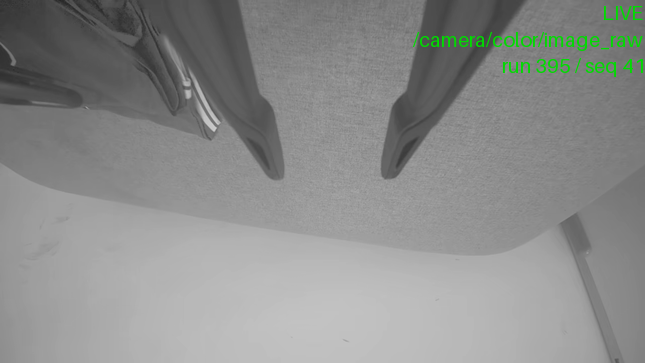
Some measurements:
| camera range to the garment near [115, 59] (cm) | 20.1 |
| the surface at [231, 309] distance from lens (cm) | 56.8 |
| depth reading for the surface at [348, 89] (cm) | 21.4 |
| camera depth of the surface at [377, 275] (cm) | 61.7 |
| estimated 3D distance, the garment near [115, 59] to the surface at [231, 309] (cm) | 53.5 |
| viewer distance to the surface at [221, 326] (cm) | 54.7 |
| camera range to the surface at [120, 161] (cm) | 36.1 |
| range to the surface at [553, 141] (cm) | 22.7 |
